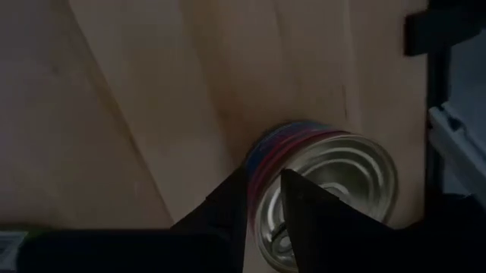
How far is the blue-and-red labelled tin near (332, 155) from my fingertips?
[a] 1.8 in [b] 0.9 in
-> [a] 1.8 in
